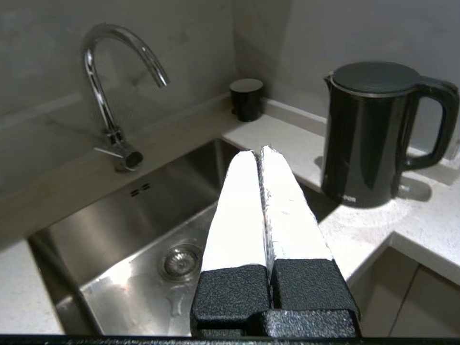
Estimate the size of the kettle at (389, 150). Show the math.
Physical size: about 24.2 cm
Opposite edges: (388, 200), (392, 62)
Size in the image = sqrt((392 - 388)^2 + (200 - 62)^2) = 138 px
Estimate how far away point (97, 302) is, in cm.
72.2
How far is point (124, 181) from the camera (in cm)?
72.5
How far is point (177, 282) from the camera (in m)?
0.748
